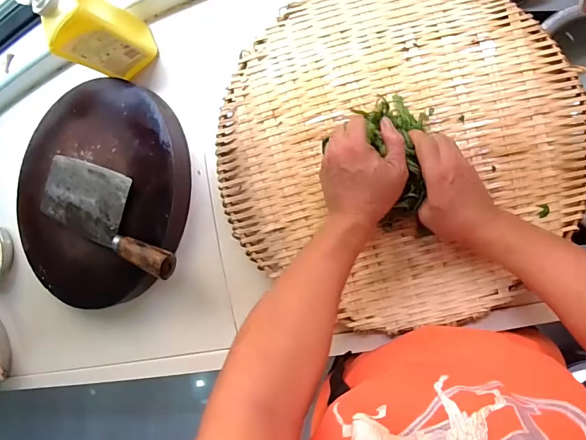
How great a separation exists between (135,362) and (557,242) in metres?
0.628

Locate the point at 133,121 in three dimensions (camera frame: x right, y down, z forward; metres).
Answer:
(-0.241, -0.154, 0.611)

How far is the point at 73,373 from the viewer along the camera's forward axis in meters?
0.693

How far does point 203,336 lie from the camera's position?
0.618m

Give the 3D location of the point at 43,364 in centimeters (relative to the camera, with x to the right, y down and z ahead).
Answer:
(-50.1, 24.6, 71.1)

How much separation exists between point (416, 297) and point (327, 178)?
0.628 ft

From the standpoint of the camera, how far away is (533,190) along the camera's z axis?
1.624ft

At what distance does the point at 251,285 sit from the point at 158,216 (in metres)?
0.166

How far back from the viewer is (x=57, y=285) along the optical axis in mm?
655

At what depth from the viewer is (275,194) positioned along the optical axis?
1.949ft

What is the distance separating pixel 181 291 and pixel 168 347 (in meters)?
0.090

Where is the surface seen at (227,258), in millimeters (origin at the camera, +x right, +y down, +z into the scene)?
(-96, 54, 624)

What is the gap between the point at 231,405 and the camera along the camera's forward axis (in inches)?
12.36

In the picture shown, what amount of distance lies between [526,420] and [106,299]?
58.5 centimetres

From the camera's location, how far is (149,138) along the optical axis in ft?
1.984

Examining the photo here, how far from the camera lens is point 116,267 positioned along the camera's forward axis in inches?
23.74

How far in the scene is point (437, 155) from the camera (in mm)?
457
